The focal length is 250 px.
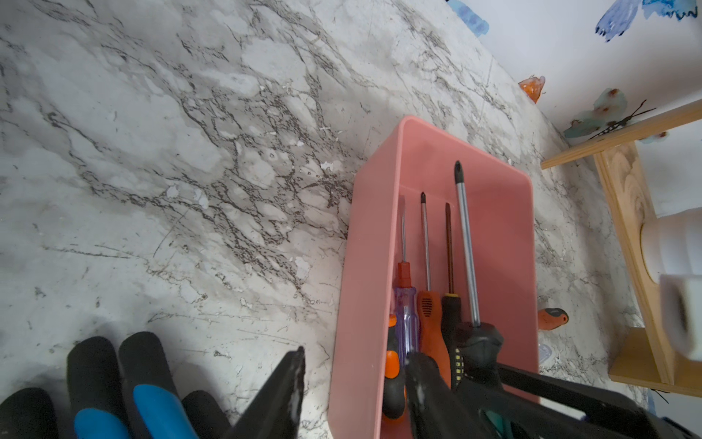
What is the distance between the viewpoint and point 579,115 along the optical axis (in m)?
0.44

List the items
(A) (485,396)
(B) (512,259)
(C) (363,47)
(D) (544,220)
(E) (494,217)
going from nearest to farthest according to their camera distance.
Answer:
(A) (485,396), (B) (512,259), (E) (494,217), (C) (363,47), (D) (544,220)

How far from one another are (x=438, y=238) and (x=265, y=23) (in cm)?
25.5

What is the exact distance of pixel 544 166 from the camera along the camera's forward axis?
407mm

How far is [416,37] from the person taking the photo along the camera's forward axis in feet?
1.01

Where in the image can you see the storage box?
(374, 228)

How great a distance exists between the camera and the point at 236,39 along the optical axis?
0.20 meters

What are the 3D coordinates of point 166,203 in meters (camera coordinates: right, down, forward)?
(-0.129, -0.013, 0.169)

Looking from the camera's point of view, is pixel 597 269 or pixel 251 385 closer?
pixel 251 385

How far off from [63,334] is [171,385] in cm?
6.9

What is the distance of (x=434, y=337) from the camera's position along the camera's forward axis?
21.1 centimetres

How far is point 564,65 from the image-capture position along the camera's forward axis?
1.254ft

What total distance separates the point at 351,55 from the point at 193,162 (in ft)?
0.61

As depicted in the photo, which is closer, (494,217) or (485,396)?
(485,396)

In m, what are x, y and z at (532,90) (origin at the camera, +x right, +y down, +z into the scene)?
(0.308, -0.216, 0.424)

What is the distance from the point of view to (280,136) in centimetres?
21.2

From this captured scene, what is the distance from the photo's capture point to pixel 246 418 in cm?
6.3

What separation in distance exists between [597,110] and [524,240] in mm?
395
